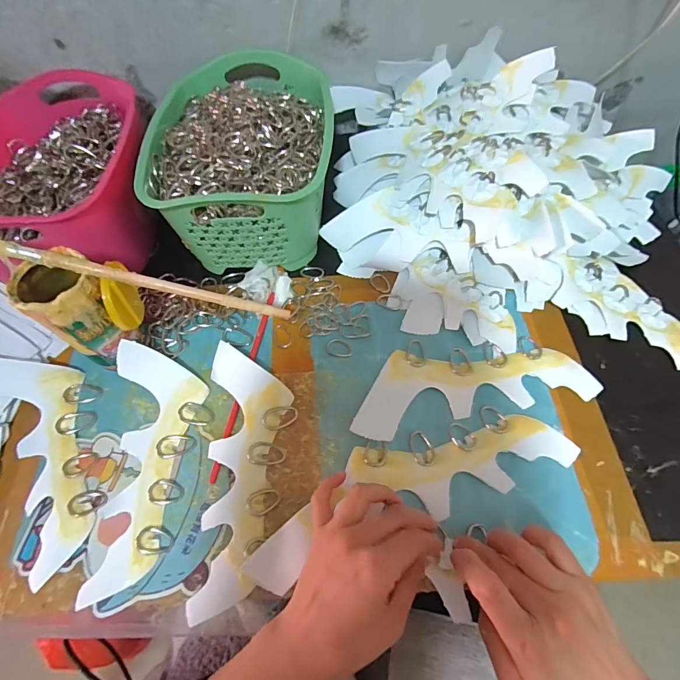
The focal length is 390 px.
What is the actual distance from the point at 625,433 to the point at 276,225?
38.6cm

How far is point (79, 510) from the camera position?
339mm

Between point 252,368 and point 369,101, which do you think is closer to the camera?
point 252,368

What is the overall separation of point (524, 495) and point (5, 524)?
0.454 m

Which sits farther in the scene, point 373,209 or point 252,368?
point 373,209

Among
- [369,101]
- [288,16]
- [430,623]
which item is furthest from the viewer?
[369,101]

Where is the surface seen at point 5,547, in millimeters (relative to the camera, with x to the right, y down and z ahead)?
(-287, 178, 333)

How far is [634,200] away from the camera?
0.464 meters

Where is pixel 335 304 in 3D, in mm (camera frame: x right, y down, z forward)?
(-6, -40, 438)

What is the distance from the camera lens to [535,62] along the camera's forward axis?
420 millimetres

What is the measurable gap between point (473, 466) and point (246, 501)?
0.203 m

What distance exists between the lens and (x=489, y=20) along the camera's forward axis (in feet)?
1.600

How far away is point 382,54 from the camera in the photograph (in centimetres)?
51.1

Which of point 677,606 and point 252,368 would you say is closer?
point 252,368

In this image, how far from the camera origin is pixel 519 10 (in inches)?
18.88

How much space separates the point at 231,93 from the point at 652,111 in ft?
2.051

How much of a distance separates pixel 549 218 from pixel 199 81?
17.75 inches

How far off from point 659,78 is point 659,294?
367 mm

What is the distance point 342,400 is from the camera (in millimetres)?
386

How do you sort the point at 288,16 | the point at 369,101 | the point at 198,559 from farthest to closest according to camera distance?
the point at 369,101 → the point at 288,16 → the point at 198,559

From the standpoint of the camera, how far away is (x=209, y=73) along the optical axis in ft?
1.615

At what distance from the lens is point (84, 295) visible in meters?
0.326

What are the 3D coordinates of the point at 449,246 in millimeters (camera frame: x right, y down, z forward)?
(119, -101, 421)
